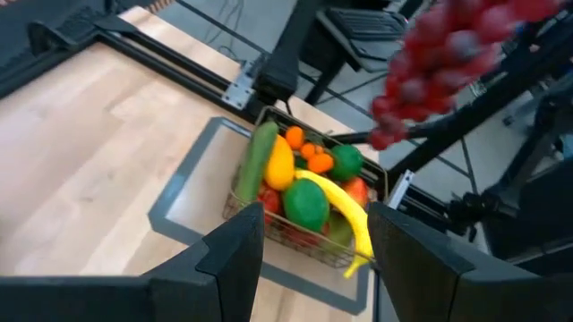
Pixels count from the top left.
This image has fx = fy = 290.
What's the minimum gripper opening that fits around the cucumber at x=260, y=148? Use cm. 3.5
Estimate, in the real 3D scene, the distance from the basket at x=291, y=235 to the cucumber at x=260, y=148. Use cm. 15.9
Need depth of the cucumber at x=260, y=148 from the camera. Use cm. 46.5
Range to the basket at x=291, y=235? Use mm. 497
